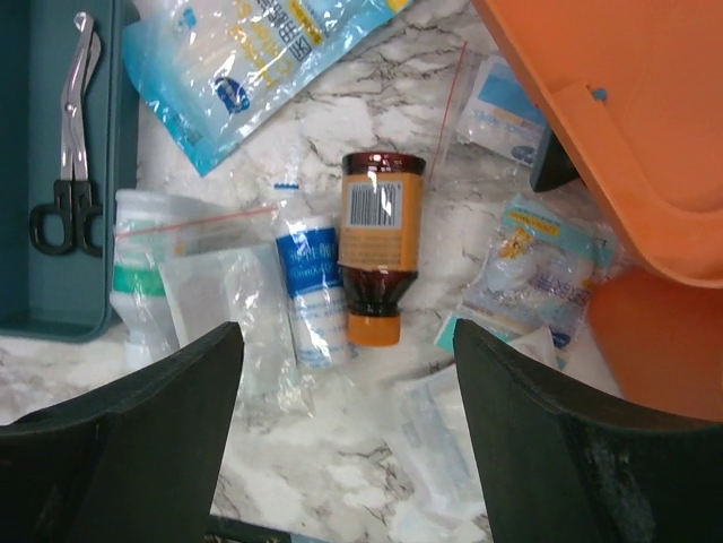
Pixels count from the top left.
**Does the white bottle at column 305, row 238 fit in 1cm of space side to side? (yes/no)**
No

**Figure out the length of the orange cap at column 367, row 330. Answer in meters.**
0.028m

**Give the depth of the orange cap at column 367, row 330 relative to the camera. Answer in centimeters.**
23.4cm

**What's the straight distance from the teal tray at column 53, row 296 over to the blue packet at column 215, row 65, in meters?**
0.181m

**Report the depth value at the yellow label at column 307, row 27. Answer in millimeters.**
241mm

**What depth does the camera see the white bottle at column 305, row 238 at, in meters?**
0.240m

